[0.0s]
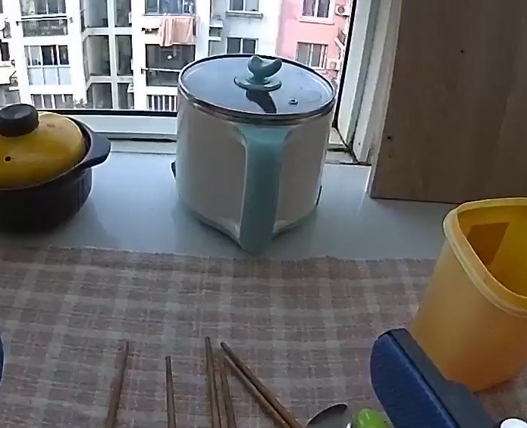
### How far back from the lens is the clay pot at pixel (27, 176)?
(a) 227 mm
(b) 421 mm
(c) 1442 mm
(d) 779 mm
(b) 421 mm

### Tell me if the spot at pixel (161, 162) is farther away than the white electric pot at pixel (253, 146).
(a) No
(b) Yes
(b) Yes

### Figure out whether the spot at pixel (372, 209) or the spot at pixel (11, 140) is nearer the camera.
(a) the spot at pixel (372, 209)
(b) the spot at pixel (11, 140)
(b) the spot at pixel (11, 140)

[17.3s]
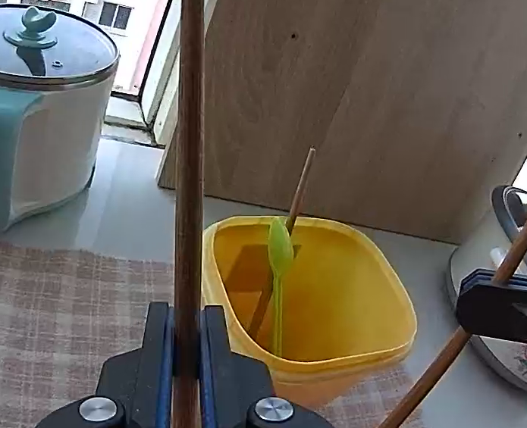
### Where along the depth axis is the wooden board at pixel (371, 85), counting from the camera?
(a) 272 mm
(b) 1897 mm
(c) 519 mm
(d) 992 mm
(c) 519 mm

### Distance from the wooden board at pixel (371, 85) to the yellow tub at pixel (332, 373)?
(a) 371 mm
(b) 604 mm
(a) 371 mm

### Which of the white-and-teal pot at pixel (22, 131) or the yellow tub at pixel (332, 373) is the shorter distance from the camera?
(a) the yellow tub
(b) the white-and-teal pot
(a) the yellow tub

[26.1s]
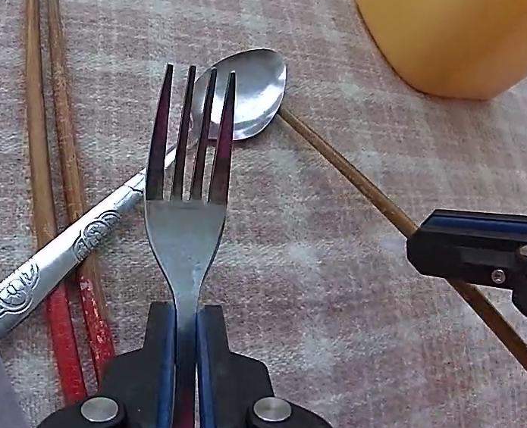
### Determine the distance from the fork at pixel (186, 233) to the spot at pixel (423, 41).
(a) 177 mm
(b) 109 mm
(a) 177 mm

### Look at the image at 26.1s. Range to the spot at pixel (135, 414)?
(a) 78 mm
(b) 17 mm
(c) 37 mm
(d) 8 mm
(a) 78 mm

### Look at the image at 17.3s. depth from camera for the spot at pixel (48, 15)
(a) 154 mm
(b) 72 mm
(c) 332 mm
(c) 332 mm

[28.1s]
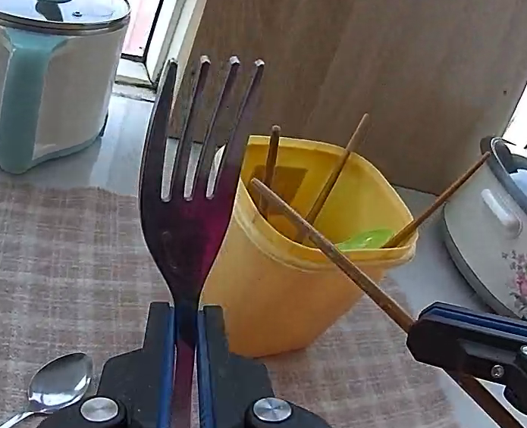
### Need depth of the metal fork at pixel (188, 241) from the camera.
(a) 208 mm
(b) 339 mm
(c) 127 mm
(c) 127 mm

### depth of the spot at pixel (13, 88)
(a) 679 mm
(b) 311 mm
(b) 311 mm

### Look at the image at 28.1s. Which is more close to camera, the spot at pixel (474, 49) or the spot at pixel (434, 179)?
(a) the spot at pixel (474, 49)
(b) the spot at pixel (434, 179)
(a) the spot at pixel (474, 49)

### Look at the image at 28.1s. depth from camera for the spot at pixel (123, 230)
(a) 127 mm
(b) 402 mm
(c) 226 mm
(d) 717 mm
(b) 402 mm

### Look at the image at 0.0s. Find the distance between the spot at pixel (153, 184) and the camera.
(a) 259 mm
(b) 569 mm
(b) 569 mm

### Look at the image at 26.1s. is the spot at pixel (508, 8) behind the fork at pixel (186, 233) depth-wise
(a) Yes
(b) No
(a) Yes

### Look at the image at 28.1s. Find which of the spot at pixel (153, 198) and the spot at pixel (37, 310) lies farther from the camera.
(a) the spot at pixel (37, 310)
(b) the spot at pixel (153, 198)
(a) the spot at pixel (37, 310)

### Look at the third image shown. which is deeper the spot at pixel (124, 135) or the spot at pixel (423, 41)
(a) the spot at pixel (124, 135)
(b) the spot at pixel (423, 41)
(b) the spot at pixel (423, 41)

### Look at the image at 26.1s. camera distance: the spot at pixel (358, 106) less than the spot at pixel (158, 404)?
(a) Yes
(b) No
(b) No

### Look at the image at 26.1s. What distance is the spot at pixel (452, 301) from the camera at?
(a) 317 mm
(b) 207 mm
(b) 207 mm

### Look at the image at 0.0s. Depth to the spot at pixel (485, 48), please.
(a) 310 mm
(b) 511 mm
(b) 511 mm

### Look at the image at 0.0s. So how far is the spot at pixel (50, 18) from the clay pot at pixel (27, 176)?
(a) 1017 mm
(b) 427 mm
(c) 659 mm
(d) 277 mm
(d) 277 mm

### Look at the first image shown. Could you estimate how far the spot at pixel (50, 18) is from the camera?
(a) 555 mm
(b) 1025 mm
(a) 555 mm

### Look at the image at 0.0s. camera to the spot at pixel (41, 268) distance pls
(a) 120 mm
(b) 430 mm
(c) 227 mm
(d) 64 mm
(b) 430 mm

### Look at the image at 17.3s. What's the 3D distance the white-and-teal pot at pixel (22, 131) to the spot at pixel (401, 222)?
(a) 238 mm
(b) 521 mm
(b) 521 mm

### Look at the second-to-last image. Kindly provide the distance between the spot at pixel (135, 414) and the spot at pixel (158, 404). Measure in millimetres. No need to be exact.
5 mm

